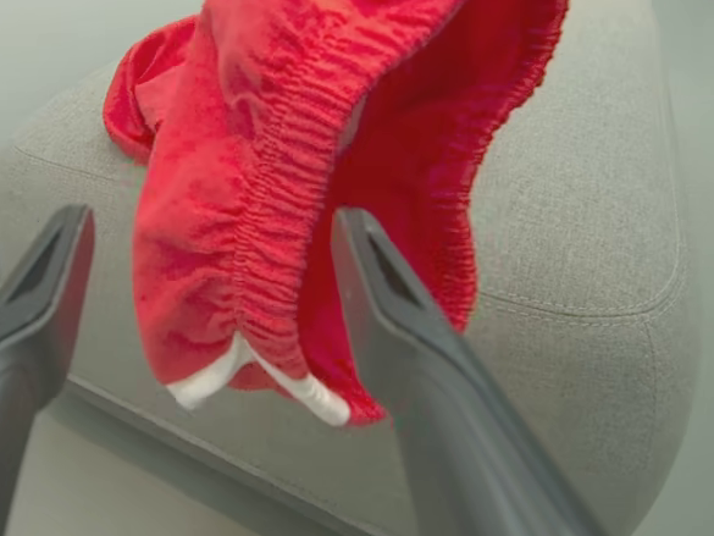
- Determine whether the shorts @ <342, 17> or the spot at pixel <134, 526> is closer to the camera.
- Looking at the shorts @ <342, 17> and the spot at pixel <134, 526>, what sits nearer the lens is the shorts @ <342, 17>.
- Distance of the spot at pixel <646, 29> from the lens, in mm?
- The spot at pixel <646, 29> appears at a camera distance of 728 mm.
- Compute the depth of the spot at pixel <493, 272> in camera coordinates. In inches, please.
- The spot at pixel <493, 272> lies at roughly 15.1 in from the camera.
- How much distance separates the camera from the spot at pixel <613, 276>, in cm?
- The distance between the lens and the spot at pixel <613, 276> is 38.8 cm.
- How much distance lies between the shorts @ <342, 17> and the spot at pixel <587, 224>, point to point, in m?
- A string stretched from the shorts @ <342, 17> to the spot at pixel <587, 224> would measure 0.309 m.
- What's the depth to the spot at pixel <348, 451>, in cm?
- The spot at pixel <348, 451> sits 43.6 cm from the camera.
